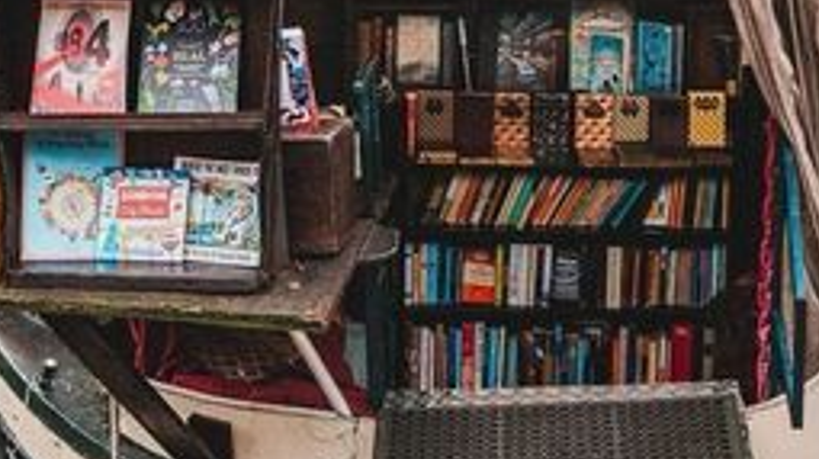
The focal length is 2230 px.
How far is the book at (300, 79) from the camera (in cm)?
737.5
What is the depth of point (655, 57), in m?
8.625
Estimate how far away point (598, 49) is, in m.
8.602
